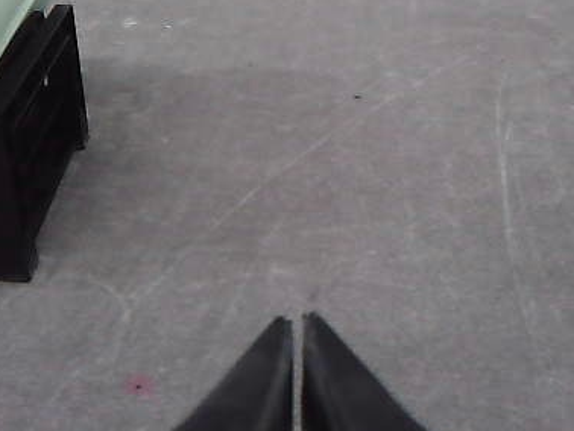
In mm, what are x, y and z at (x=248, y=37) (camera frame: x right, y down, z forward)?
(-30, -136, 518)

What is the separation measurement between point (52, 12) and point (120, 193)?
93 millimetres

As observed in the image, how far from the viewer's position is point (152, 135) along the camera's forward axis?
393mm

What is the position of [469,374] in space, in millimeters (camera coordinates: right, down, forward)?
(71, 61, 269)

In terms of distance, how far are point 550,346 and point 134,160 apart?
0.740ft

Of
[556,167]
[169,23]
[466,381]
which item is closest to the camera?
[466,381]

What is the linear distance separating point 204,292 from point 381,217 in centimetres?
10.2

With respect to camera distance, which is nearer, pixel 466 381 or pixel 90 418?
pixel 90 418

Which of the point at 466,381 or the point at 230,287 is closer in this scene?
the point at 466,381

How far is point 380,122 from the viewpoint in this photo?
0.42 meters

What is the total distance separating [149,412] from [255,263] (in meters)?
0.09

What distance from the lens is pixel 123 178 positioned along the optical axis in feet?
1.17

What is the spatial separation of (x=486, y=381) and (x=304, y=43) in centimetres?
32.1

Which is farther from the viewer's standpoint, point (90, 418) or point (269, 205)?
point (269, 205)

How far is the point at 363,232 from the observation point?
1.098ft

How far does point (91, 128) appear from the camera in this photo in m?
0.40

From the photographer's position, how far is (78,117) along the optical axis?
1.202ft

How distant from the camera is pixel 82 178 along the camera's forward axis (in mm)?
355

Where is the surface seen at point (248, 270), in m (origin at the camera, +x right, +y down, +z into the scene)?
(-0.017, 0.025, 0.308)

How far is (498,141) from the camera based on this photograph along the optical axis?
0.42m

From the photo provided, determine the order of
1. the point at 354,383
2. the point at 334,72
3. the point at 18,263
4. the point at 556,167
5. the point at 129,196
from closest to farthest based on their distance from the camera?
the point at 354,383 → the point at 18,263 → the point at 129,196 → the point at 556,167 → the point at 334,72

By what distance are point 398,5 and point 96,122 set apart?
31.7cm

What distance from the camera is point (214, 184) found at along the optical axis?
1.180ft
